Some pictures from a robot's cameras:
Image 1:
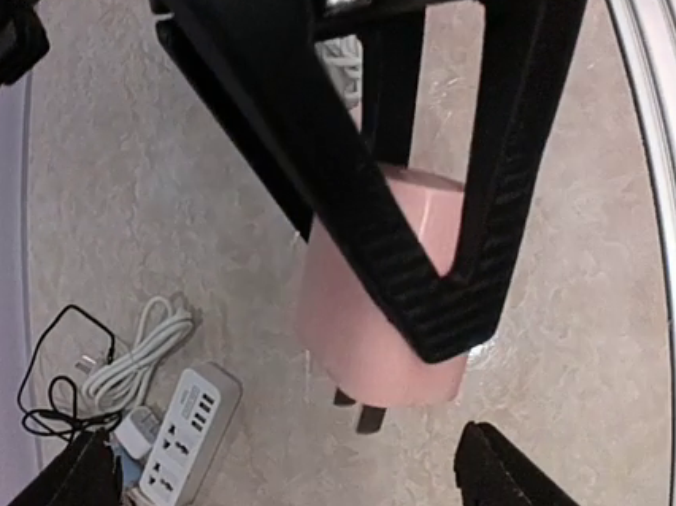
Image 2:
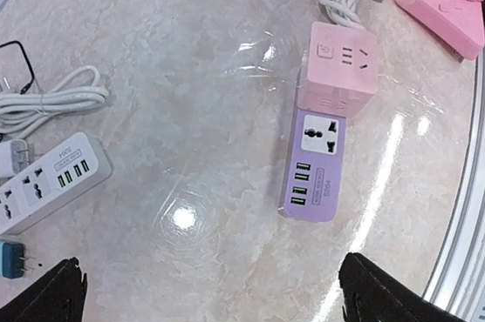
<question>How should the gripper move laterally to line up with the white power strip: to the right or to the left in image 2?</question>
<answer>left</answer>
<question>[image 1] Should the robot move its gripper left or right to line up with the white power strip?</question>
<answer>left</answer>
